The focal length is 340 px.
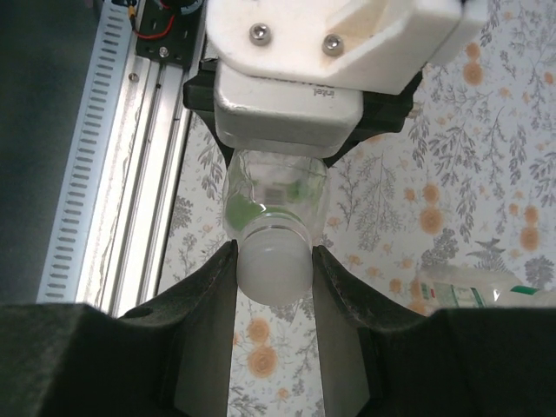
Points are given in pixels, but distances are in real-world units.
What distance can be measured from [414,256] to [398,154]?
159mm

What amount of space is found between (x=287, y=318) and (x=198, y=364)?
41.2 cm

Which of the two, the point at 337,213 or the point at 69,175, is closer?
the point at 69,175

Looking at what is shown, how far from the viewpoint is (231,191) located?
181 mm

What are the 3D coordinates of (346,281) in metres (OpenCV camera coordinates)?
(0.019, 0.022, 0.099)

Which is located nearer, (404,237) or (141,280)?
(141,280)

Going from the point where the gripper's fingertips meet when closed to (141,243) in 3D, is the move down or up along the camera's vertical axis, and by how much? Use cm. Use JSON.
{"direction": "down", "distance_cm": 2.7}

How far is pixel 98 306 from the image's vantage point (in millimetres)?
412

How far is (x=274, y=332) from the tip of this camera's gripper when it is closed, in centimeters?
34.6

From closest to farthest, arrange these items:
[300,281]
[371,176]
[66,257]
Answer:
[300,281]
[66,257]
[371,176]

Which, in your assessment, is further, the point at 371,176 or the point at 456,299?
the point at 371,176

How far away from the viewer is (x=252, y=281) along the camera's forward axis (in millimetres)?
139

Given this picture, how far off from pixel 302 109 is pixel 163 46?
422mm

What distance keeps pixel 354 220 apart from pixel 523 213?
1.032ft

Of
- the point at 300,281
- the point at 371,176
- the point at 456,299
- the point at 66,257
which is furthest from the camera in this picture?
the point at 371,176

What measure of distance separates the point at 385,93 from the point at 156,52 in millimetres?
426

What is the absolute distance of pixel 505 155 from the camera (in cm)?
57.3

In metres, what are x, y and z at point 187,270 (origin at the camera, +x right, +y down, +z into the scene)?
(-0.119, 0.082, 0.440)

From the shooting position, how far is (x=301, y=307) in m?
0.472

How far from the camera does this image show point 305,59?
0.091m

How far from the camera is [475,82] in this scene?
1.865ft

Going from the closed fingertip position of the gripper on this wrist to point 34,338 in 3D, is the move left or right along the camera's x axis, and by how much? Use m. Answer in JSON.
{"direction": "left", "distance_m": 0.022}

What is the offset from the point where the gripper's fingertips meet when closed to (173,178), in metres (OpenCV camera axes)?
(-0.136, -0.056, 0.294)

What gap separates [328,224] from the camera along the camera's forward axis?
489 millimetres

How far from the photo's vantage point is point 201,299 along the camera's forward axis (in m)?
0.085

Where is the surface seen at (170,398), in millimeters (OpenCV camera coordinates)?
(-20, 35, 63)

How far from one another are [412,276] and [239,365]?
0.926 feet
